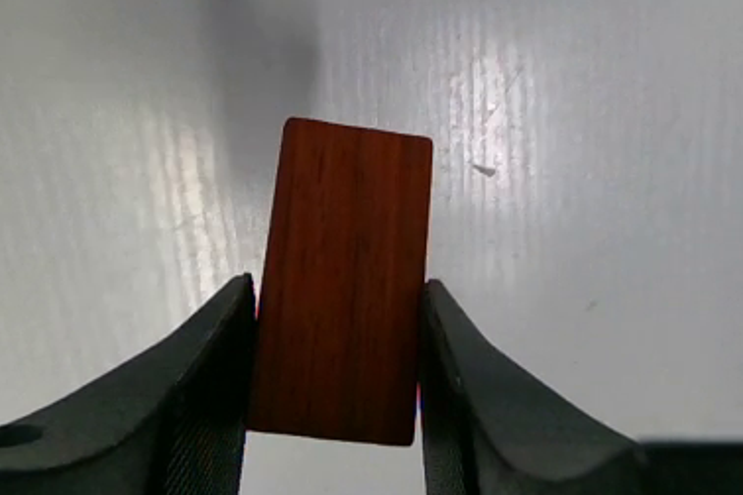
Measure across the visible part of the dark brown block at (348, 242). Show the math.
True size ≈ 6.1 cm
Endpoints: (329, 439), (360, 128)
Size in the image = sqrt((360 - 329)^2 + (439 - 128)^2) = 313 px
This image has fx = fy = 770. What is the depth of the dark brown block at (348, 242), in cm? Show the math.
Depth = focal length * true size / size in the image = 770 * 6.1 / 313 = 15.0 cm
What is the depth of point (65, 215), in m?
0.216
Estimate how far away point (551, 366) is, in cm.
24.7
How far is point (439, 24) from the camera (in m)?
0.209
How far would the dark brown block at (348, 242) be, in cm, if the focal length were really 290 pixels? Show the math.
Depth = focal length * true size / size in the image = 290 * 6.1 / 313 = 5.7 cm
